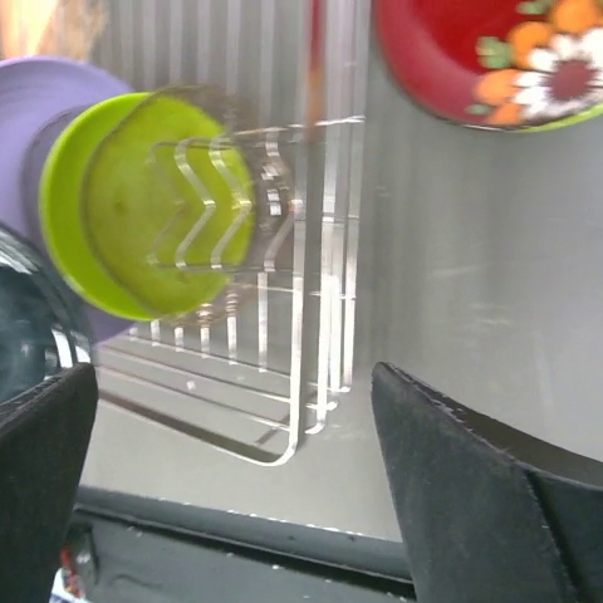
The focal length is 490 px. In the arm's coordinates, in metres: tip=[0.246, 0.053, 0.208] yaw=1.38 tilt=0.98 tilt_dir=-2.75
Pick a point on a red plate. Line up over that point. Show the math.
Red plate: at (488, 63)
Spot straight below the gripper: (441, 312)
Offset right in the picture ~ 0.025 m
Offset up in the picture ~ 0.136 m
Picture right, in the arm's axes = (cos(yaw), sin(yaw)) = (cos(1.38), sin(1.38)) = (0.190, 0.982)
Picture up, in the arm's axes = (-sin(yaw), cos(yaw)) = (-0.982, 0.190)
Move = offset right * picture right + offset up * picture up = 0.025 * (0.190, 0.982) + 0.136 * (-0.982, 0.190) = (-0.129, 0.050) m
New position = tip + move = (0.246, 0.053) + (-0.129, 0.050) = (0.117, 0.103) m
Distance to move = sqrt((-0.129)**2 + 0.050**2) = 0.138 m
Lined up before the move (within 0.02 m)? 0.138 >= 0.02, so no
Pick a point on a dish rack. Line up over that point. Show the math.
Dish rack: at (250, 382)
Spot straight below the gripper: (441, 312)
Offset right in the picture ~ -0.151 m
Offset up in the picture ~ -0.071 m
Picture right, in the arm's axes = (cos(yaw), sin(yaw)) = (cos(1.38), sin(1.38)) = (0.190, 0.982)
Picture up, in the arm's axes = (-sin(yaw), cos(yaw)) = (-0.982, 0.190)
Move = offset right * picture right + offset up * picture up = -0.151 * (0.190, 0.982) + (-0.071) * (-0.982, 0.190) = (0.041, -0.162) m
New position = tip + move = (0.246, 0.053) + (0.041, -0.162) = (0.287, -0.109) m
Distance to move = sqrt(0.041**2 + (-0.162)**2) = 0.167 m
Lined up before the move (within 0.02 m)? 0.167 >= 0.02, so no
